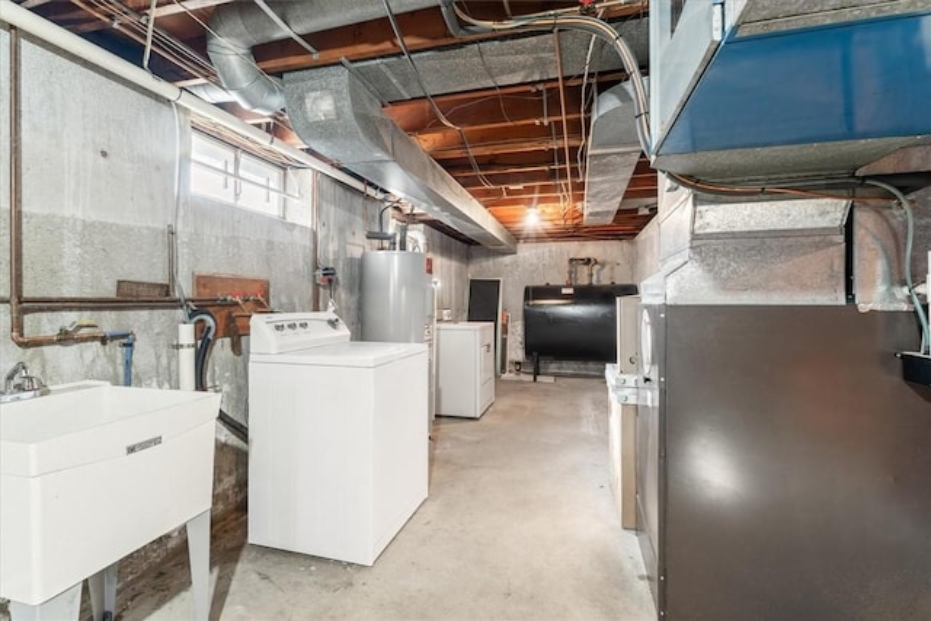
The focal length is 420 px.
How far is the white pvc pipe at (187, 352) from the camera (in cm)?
196.4
